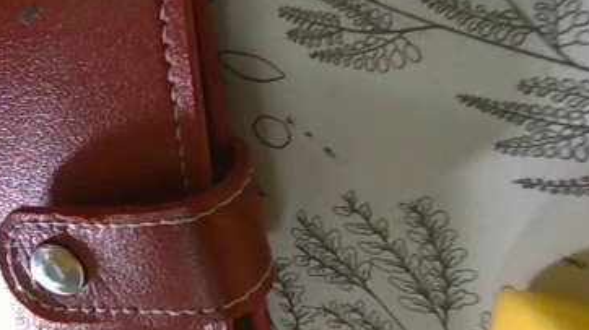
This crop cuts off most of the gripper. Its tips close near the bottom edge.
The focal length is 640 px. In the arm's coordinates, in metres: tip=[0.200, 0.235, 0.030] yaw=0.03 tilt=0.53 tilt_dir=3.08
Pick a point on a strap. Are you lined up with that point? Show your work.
Strap: pixel (187, 259)
Where the gripper would land: (235, 319)
Gap right in the image ≈ -0.006 m
Gap up in the image ≈ 0.011 m
Image right, in the arm's axes = (cos(yaw), sin(yaw)) = (cos(0.03), sin(0.03)) = (1.000, 0.030)
Image up, in the arm's axes = (-sin(yaw), cos(yaw)) = (-0.030, 1.000)
Move = gap right × image right + gap up × image up = -0.006 × (1.000, 0.030) + 0.011 × (-0.030, 1.000) = (-0.006, 0.011) m
Goal = tip + move = (0.200, 0.235) + (-0.006, 0.011) = (0.194, 0.246) m
Distance to move = √((-0.006)² + 0.011²) = 0.013 m
Lined up (within 0.02 m)? 0.013 < 0.02, so yes
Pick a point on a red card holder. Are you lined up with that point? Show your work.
Red card holder: pixel (31, 39)
Where the gripper would land: (235, 319)
Gap right in the image ≈ -0.033 m
Gap up in the image ≈ 0.039 m
Image right, in the arm's axes = (cos(yaw), sin(yaw)) = (cos(0.03), sin(0.03)) = (1.000, 0.030)
Image up, in the arm's axes = (-sin(yaw), cos(yaw)) = (-0.030, 1.000)
Move = gap right × image right + gap up × image up = -0.033 × (1.000, 0.030) + 0.039 × (-0.030, 1.000) = (-0.034, 0.038) m
Goal = tip + move = (0.200, 0.235) + (-0.034, 0.038) = (0.166, 0.273) m
Distance to move = √((-0.034)² + 0.038²) = 0.051 m
Lined up (within 0.02 m)? 0.051 ≥ 0.02, so no
